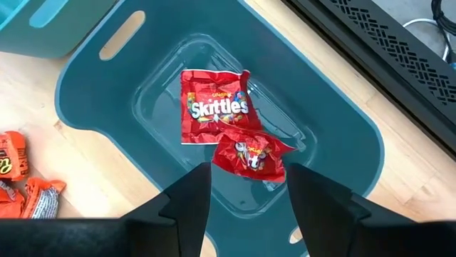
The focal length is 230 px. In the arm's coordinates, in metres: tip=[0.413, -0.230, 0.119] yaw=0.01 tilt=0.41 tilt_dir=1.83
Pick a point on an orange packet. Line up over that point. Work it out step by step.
Orange packet: at (13, 154)
Spot straight below the gripper: (253, 155)
Offset right in the picture ≈ -0.239 m
Offset up in the picture ≈ -0.003 m
Picture right, in the arm's axes = (cos(yaw), sin(yaw)) = (cos(0.01), sin(0.01)) = (1.000, 0.010)
Picture up, in the arm's axes = (-sin(yaw), cos(yaw)) = (-0.010, 1.000)
Move = offset right · picture right + offset up · picture up = -0.239 · (1.000, 0.010) + (-0.003) · (-0.010, 1.000) = (-0.239, -0.005) m
New position = tip + move = (0.413, -0.230) + (-0.239, -0.005) = (0.174, -0.235) m
Distance to move = √((-0.239)² + (-0.005)²) = 0.239 m
Lined up to begin with (within 0.02 m)? 0.239 ≥ 0.02, so no
